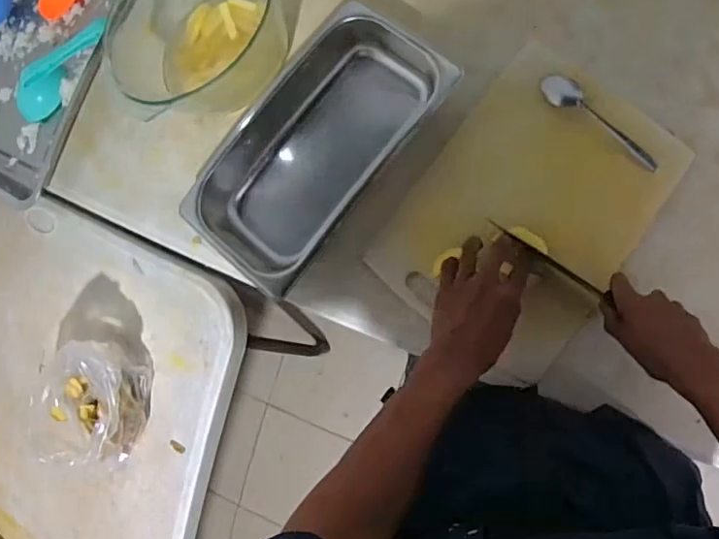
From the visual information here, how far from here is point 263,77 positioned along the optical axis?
0.758m

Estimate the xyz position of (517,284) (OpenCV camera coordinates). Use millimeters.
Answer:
(168, 16, 622)

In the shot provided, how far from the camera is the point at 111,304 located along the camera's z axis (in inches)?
30.85

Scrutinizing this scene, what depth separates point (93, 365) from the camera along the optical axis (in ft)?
2.202

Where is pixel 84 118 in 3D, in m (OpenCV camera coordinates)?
(-0.418, -0.221, 0.804)

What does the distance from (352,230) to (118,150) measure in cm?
37.5

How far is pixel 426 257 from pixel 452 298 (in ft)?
0.329

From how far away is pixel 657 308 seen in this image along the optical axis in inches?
21.47

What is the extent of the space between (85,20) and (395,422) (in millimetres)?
810

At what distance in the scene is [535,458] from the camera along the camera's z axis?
1.523ft

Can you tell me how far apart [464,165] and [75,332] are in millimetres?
594

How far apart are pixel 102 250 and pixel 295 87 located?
349 mm

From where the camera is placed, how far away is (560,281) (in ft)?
2.014

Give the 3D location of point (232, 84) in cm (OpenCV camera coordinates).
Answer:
(-17.6, -24.3, 76.1)

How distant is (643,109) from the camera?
0.633m

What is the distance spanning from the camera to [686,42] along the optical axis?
0.624 metres

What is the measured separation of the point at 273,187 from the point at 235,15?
239 millimetres

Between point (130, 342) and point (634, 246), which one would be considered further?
point (130, 342)

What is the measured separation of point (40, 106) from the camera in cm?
81.4
